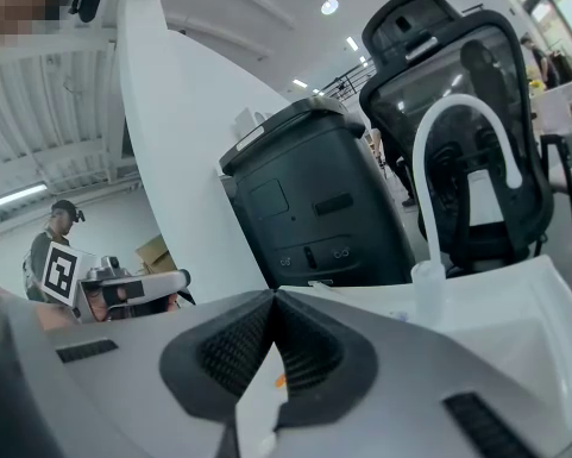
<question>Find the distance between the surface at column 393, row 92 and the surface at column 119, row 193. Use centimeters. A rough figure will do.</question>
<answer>440 centimeters</answer>
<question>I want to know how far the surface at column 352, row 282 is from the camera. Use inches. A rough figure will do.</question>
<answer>23 inches</answer>
